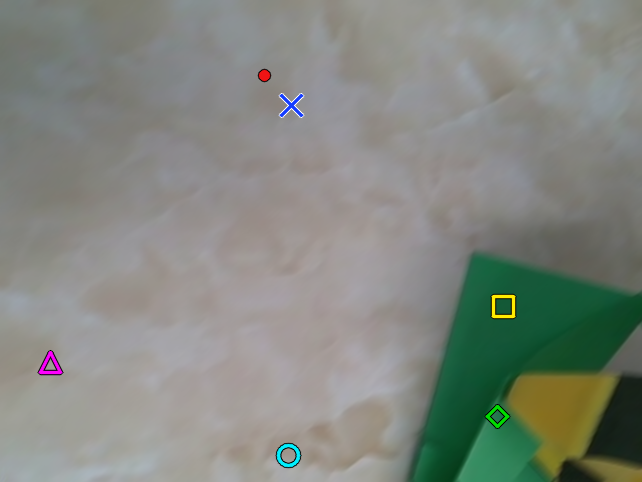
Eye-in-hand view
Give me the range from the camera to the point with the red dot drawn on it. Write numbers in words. twenty-four centimetres
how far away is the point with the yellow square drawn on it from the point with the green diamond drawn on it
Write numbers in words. six centimetres
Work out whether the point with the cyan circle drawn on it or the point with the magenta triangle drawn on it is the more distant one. the point with the cyan circle drawn on it
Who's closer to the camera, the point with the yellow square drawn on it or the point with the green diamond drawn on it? the point with the green diamond drawn on it
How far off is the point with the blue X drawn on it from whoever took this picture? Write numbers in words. twenty-five centimetres
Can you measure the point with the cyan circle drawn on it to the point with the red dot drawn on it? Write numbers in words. sixteen centimetres
